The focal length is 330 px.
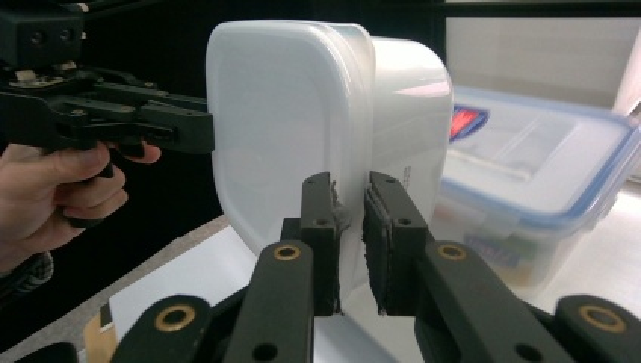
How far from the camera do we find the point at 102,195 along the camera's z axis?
0.736ft

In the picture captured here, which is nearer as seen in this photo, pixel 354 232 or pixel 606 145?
pixel 354 232

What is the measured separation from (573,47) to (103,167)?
1.653 meters

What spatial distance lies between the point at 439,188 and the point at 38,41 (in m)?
0.243

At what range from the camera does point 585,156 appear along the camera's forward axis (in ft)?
0.592

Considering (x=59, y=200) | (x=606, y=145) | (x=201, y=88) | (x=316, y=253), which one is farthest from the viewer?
(x=201, y=88)

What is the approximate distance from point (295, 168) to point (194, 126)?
69mm

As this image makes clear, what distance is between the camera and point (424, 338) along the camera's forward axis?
7.1 centimetres

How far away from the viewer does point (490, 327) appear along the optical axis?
49mm

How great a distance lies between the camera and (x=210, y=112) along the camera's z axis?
19.5 cm

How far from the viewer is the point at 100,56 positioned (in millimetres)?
963

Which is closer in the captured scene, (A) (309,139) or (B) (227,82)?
(A) (309,139)

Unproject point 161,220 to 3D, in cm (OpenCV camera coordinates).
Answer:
(-60.7, 14.9, 125.1)

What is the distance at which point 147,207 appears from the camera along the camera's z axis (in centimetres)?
119.9

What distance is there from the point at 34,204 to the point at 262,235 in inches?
5.75

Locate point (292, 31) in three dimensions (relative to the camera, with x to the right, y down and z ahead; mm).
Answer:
(-10, -56, 122)

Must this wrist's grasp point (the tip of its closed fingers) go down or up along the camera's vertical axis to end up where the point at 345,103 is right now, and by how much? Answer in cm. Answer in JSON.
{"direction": "up", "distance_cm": 3.1}

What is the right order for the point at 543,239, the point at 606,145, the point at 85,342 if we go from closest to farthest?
the point at 543,239, the point at 606,145, the point at 85,342

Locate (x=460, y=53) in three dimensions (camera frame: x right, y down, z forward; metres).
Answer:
(0.695, -0.631, 1.619)

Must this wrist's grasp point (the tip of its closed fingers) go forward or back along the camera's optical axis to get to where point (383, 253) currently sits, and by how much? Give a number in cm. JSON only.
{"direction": "back", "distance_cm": 3.4}

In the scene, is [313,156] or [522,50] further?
[522,50]

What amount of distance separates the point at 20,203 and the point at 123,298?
39.1 centimetres

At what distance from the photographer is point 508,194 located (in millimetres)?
166

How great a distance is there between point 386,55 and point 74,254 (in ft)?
4.456

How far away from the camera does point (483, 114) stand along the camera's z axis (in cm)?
22.9

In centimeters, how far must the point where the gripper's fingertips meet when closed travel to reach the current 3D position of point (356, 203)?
0.6

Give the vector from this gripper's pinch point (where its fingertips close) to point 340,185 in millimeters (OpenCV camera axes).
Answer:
(-2, -5, 0)
